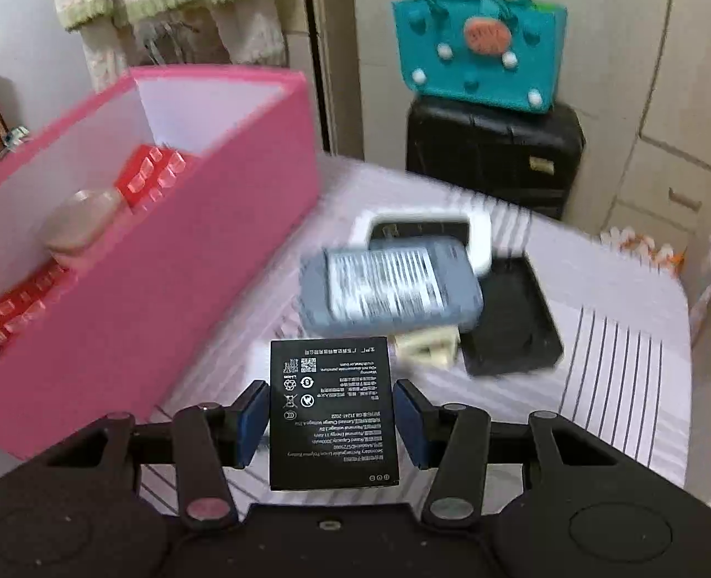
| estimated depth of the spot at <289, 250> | 0.310 m. |
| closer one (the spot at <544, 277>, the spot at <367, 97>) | The spot at <544, 277>. |
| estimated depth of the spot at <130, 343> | 0.195 m. |
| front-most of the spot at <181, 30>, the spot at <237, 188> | The spot at <237, 188>. |
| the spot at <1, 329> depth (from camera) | 0.239 m. |
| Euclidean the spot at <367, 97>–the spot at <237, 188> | 0.917 m. |
